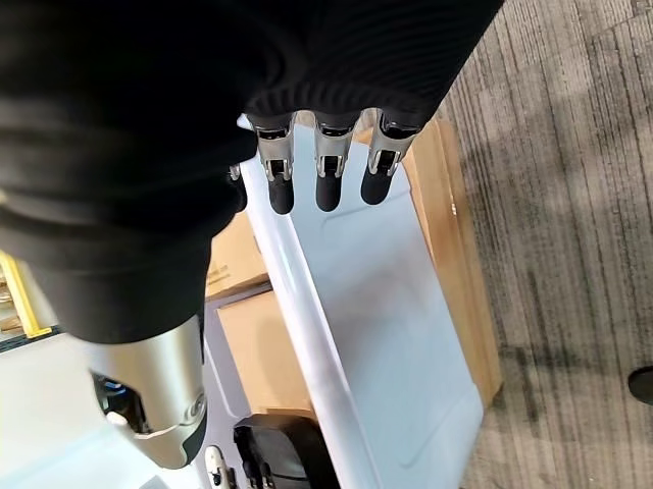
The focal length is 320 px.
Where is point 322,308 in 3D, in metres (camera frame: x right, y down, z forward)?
(0.009, 0.034, 0.228)

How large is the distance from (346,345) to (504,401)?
1.723 ft

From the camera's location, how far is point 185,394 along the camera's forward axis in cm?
8.5

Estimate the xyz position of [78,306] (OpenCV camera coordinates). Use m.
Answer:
(-0.043, 0.008, 0.060)

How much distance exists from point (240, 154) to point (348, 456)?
0.249 m

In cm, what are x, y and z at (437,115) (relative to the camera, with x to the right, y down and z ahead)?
(21.6, -24.8, 54.7)

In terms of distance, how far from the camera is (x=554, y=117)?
457 millimetres

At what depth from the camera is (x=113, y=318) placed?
2.46 inches

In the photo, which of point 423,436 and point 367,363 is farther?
point 423,436

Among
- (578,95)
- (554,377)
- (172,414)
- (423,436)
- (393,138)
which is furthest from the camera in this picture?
(554,377)

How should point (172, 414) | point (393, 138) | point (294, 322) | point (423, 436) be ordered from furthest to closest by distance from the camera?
point (423, 436) > point (294, 322) > point (393, 138) > point (172, 414)

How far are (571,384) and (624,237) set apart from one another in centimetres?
24.6

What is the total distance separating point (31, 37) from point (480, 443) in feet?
2.722

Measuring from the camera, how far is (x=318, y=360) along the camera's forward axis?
23.0cm

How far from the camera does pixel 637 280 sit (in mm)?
440

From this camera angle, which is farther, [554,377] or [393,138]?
[554,377]

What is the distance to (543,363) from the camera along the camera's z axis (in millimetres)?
537

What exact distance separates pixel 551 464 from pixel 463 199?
502mm

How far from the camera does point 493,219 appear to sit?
1.745ft

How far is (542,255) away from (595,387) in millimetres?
224

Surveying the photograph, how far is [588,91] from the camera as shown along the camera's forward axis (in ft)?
1.406

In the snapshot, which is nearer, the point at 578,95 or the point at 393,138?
the point at 393,138

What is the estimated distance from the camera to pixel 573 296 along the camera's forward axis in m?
0.490
